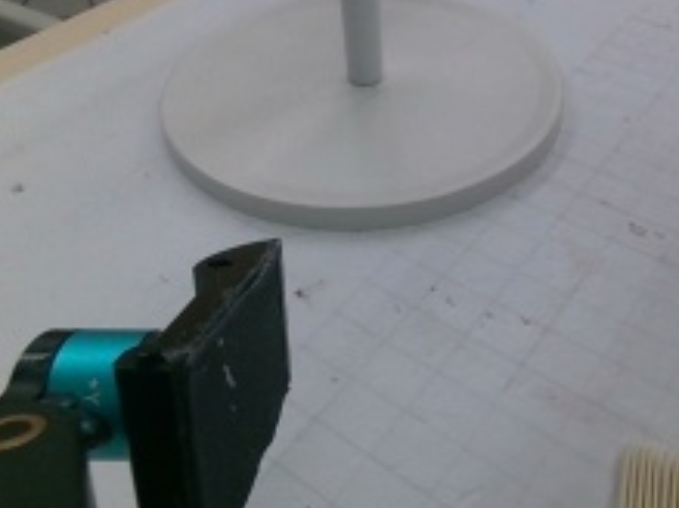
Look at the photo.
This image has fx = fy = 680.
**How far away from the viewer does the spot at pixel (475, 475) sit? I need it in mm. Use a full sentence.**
Measured from the camera, the spot at pixel (475, 475) is 209 mm away.

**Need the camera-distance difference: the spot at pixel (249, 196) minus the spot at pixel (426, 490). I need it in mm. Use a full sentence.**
From the camera, the spot at pixel (249, 196) is more distant than the spot at pixel (426, 490) by 93 mm.

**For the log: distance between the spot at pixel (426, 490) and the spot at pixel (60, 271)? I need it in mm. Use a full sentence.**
The segment joining the spot at pixel (426, 490) and the spot at pixel (60, 271) has a length of 177 mm.

